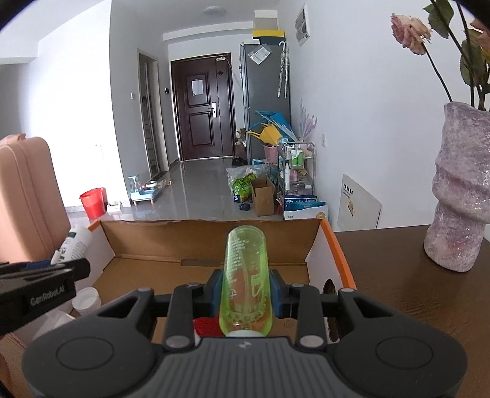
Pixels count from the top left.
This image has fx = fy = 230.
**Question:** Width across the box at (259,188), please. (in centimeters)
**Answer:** around 19.1 cm

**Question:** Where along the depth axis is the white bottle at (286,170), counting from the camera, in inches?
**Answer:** around 69.8 in

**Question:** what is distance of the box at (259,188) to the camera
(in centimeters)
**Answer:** around 202.7 cm

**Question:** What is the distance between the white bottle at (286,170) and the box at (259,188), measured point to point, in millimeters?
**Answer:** around 346 mm

